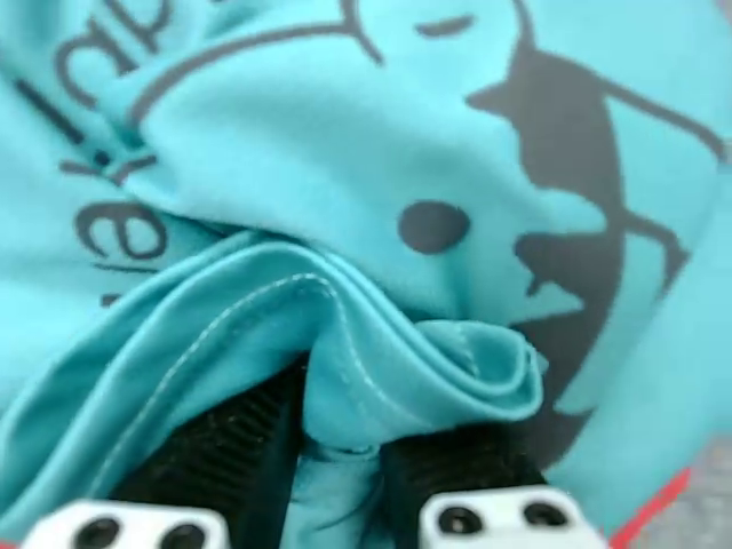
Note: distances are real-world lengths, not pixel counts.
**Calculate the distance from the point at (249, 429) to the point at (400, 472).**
1.1 inches

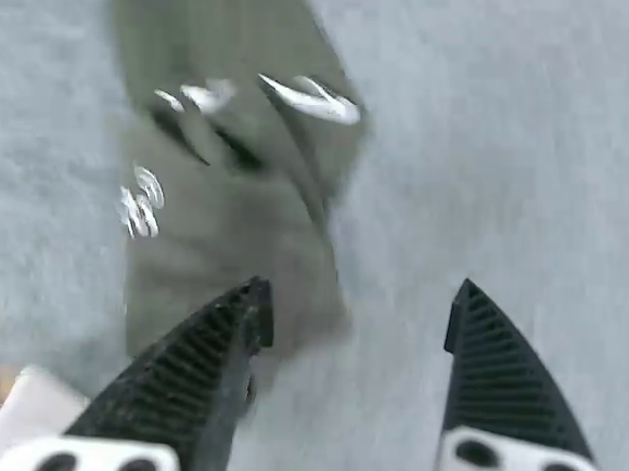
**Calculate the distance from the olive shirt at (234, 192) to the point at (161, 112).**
2.2 inches

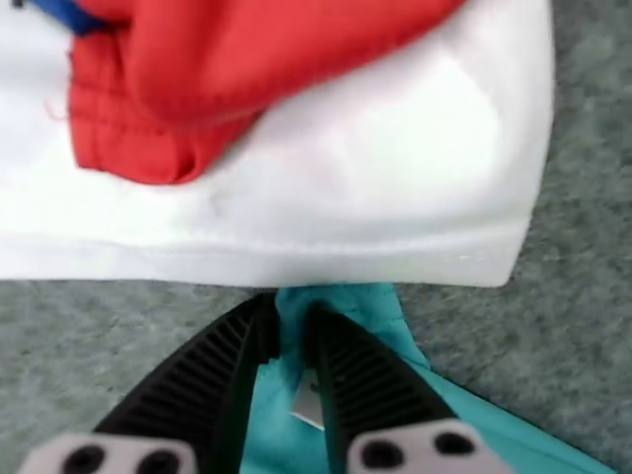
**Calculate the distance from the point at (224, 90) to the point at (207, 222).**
1.3 inches

